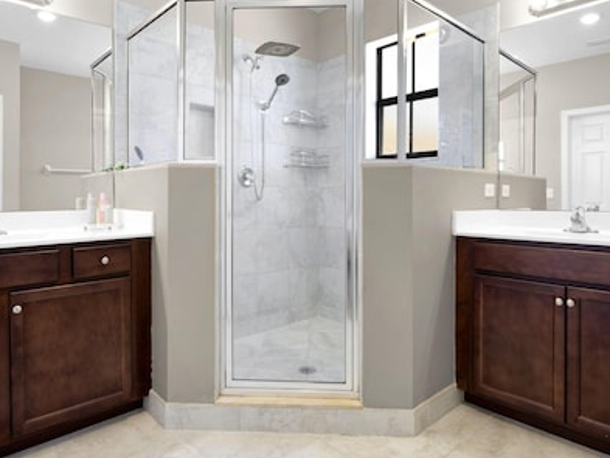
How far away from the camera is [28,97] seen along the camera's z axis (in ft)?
7.40

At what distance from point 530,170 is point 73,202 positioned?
2639mm

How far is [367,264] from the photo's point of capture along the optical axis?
2095 mm

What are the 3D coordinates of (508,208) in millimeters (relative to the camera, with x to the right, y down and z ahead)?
(1197, -126, 2618)

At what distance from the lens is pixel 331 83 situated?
2.20 metres

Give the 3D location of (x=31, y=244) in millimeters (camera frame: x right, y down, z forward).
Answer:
(-1135, 61, 1766)

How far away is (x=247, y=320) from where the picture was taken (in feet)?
7.47

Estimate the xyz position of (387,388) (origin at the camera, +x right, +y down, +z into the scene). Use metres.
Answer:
(0.38, 0.74, 2.09)

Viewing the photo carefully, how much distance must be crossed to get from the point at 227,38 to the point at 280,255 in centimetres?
117

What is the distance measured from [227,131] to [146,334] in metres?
1.08

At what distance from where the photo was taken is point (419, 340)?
2.12 meters

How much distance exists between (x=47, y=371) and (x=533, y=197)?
262cm

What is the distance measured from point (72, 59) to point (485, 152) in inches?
100

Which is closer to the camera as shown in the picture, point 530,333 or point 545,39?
point 530,333

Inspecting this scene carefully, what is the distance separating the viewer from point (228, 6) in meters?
2.08

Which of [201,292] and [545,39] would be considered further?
[545,39]

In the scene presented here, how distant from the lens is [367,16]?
2.08m

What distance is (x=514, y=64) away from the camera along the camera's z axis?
260 centimetres

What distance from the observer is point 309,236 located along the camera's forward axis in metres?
2.36

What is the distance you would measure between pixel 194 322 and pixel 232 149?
2.80ft
